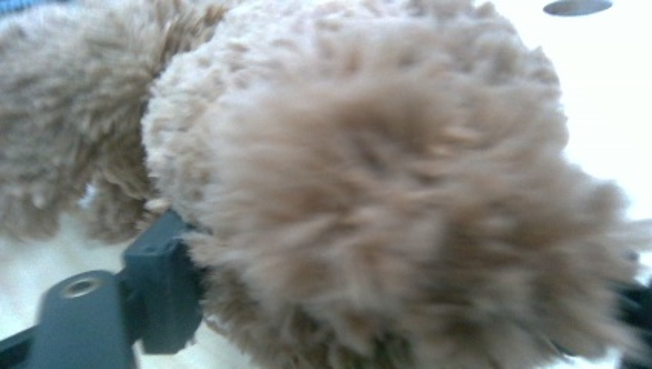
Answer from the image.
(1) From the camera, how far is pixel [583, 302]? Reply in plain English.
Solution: From where the picture was taken, pixel [583, 302] is about 6.0 centimetres away.
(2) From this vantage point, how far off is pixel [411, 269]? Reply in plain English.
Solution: The picture puts pixel [411, 269] at a depth of 5.9 centimetres.
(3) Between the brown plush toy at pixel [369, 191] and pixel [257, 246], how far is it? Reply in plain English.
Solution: Pixel [257, 246] and the brown plush toy at pixel [369, 191] sit about 2.5 centimetres from each other.
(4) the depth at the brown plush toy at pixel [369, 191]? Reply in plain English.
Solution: The picture puts the brown plush toy at pixel [369, 191] at a depth of 6.3 centimetres.
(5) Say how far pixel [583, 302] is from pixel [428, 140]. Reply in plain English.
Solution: The vector from pixel [583, 302] to pixel [428, 140] has a length of 4.0 centimetres.
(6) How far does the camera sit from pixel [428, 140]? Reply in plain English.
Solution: From where the picture was taken, pixel [428, 140] is about 6.4 centimetres away.
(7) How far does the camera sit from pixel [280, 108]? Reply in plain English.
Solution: The distance from the camera to pixel [280, 108] is 6.8 centimetres.
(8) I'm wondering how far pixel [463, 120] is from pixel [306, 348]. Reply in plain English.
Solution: Measured point to point, pixel [306, 348] and pixel [463, 120] are 5.6 centimetres apart.
